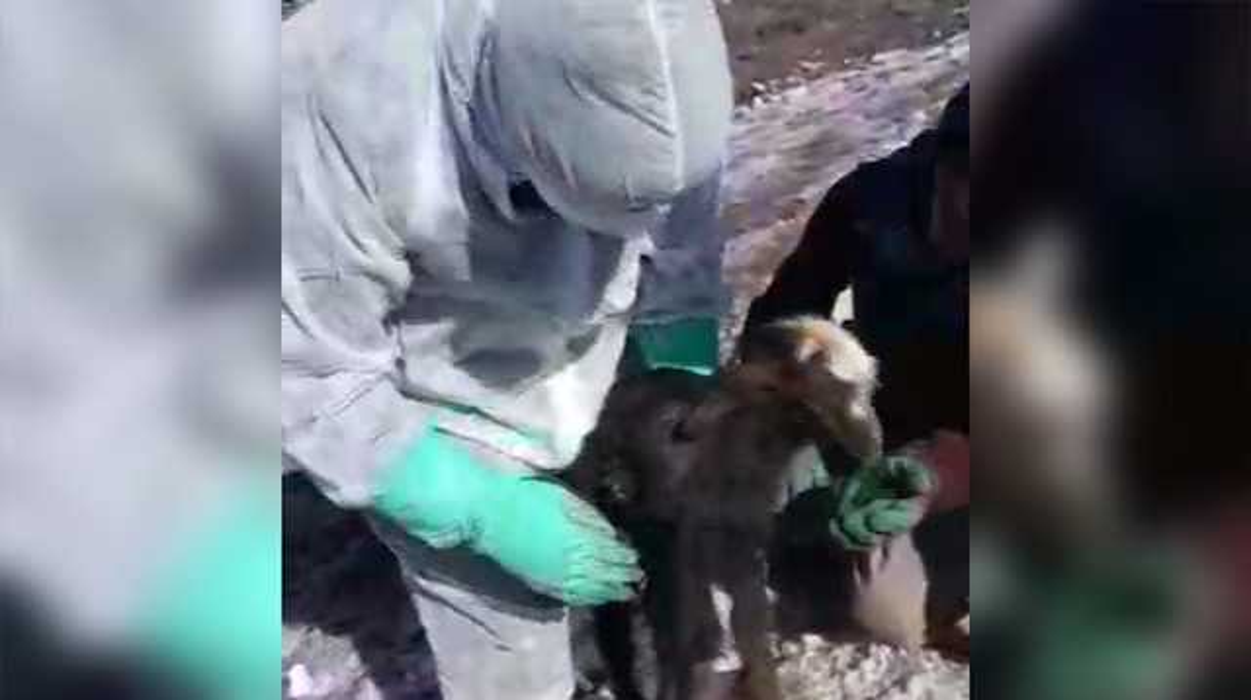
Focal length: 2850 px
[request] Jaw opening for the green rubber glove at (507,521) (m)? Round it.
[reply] 0.1 m.
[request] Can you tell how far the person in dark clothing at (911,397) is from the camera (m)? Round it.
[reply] 3.3 m.
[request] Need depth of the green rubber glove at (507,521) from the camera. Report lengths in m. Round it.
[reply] 3.2 m.
